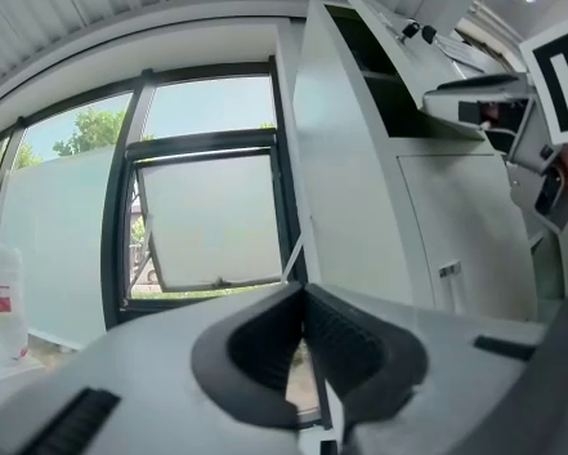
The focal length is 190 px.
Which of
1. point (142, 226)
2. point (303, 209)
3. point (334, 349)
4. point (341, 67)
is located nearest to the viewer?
point (334, 349)

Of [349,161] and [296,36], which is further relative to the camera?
[296,36]

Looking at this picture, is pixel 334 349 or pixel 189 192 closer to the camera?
pixel 334 349

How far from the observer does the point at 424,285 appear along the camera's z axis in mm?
185

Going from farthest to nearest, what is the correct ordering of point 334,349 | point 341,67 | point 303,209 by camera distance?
point 303,209, point 341,67, point 334,349

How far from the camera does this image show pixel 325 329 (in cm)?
9.5

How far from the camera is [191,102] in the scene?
3.451ft

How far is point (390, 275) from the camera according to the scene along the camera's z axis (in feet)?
0.715

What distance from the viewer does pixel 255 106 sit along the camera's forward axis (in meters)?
1.066

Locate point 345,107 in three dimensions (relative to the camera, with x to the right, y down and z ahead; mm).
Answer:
(94, -184, 254)

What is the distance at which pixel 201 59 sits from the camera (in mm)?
972

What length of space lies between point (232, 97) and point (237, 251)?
964mm

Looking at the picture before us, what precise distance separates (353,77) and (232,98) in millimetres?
1122

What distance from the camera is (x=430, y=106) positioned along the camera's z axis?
0.438 feet

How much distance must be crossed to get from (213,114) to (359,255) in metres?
1.200

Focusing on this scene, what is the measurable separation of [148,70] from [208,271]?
139.2 cm

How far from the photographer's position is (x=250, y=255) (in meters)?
1.097

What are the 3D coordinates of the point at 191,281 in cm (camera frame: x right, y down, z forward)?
(-54.0, 32.7, 111.6)

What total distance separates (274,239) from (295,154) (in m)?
0.492

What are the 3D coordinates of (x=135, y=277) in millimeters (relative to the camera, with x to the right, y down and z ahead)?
(-808, 302, 965)

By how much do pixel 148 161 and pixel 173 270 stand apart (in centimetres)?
62.6

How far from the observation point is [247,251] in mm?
1092

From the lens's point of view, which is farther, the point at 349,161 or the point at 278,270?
the point at 278,270
